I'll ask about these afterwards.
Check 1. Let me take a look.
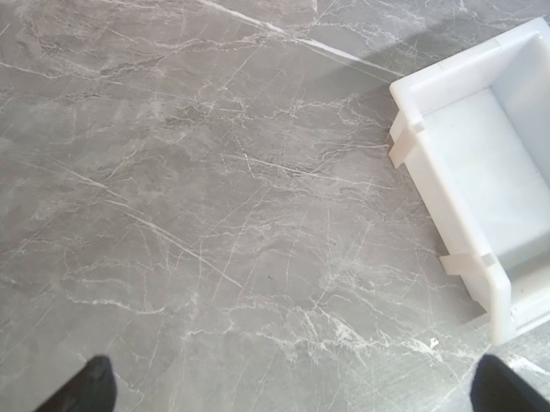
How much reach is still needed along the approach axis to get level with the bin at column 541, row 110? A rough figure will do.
About 212mm.
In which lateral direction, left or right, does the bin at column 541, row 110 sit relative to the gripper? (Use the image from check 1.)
Right.
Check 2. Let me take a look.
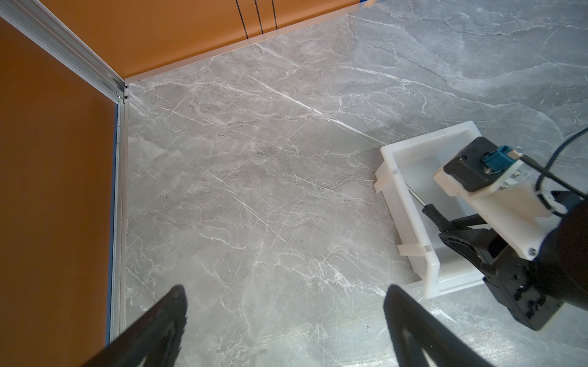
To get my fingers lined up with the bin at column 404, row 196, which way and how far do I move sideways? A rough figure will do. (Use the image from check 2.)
Right by 141mm.
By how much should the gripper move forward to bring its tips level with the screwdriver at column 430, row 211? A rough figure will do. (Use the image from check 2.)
About 163mm.
